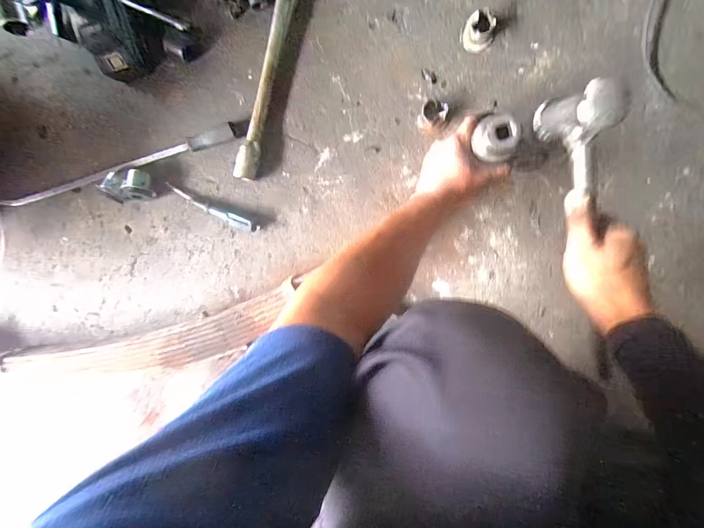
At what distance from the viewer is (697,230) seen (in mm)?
549

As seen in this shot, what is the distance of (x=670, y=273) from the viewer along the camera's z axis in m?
0.559

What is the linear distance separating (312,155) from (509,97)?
35.7cm

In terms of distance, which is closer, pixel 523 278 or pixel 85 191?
pixel 523 278

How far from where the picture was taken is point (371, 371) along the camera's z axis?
0.712 feet

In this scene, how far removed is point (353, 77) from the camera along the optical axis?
0.585 metres

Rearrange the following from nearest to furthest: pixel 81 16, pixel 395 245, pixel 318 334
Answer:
pixel 318 334, pixel 395 245, pixel 81 16

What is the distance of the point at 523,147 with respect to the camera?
1.814ft

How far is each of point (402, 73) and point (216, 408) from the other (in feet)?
1.962

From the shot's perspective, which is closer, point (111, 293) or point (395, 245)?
point (395, 245)

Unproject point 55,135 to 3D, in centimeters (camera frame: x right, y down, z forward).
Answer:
(-57.9, -25.0, 63.7)

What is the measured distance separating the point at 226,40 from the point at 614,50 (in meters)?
0.678

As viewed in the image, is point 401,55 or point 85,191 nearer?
point 401,55

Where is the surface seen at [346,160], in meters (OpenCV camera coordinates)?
(-0.010, -0.191, 0.600)

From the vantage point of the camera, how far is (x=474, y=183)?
0.467m

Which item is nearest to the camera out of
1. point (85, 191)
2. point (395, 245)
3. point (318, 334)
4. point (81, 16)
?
point (318, 334)

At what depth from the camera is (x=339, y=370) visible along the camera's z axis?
0.242 m

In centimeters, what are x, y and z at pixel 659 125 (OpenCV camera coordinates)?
(51.0, -23.0, 54.2)

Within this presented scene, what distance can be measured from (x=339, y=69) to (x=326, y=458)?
0.602 m

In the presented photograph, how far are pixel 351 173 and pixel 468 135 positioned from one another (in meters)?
0.212

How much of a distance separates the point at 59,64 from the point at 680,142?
1191 millimetres

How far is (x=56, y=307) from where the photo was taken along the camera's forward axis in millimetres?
707

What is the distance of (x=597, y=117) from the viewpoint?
321mm
